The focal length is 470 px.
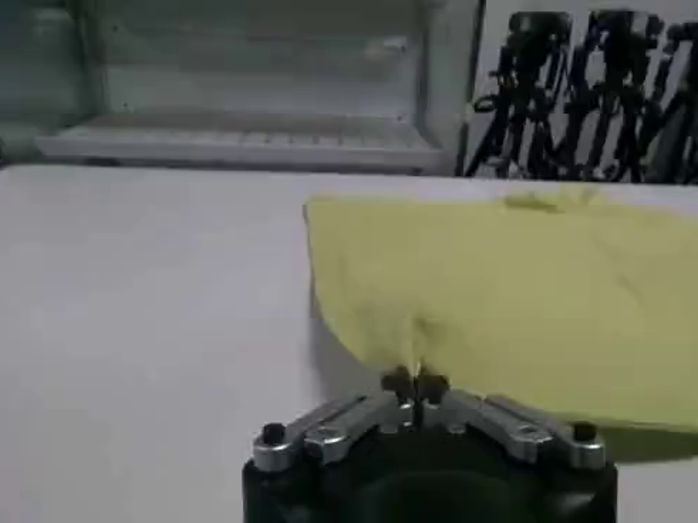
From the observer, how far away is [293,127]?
1301 mm

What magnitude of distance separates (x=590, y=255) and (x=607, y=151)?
1.18m

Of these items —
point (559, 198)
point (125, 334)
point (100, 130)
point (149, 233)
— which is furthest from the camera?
point (100, 130)

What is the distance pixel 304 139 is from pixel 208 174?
553 mm

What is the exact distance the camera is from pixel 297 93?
1.40 meters

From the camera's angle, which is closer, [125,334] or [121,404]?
[121,404]

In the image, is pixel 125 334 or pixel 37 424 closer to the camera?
pixel 37 424

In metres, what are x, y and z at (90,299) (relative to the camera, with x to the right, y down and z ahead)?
(-0.196, 0.029, 0.371)

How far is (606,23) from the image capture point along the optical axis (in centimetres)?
115.6

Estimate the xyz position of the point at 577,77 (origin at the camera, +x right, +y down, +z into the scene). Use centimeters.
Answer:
(60.5, -48.7, 119.6)

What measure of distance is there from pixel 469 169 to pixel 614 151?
459mm

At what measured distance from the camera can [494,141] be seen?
135.5 centimetres

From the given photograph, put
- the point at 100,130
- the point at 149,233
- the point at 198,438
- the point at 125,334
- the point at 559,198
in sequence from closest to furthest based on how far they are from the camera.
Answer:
the point at 198,438 < the point at 125,334 < the point at 149,233 < the point at 559,198 < the point at 100,130

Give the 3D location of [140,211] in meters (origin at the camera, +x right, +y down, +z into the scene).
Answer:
(-0.230, -0.056, 0.537)

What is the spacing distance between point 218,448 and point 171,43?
4.447 feet

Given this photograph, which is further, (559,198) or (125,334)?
(559,198)

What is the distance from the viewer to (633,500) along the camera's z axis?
21.7cm

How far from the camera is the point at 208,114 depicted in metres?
1.37

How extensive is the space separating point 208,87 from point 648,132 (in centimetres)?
134.6

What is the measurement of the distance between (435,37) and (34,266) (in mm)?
1093

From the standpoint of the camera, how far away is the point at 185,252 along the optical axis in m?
0.45

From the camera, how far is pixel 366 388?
288 millimetres

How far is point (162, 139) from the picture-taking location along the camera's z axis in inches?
43.60
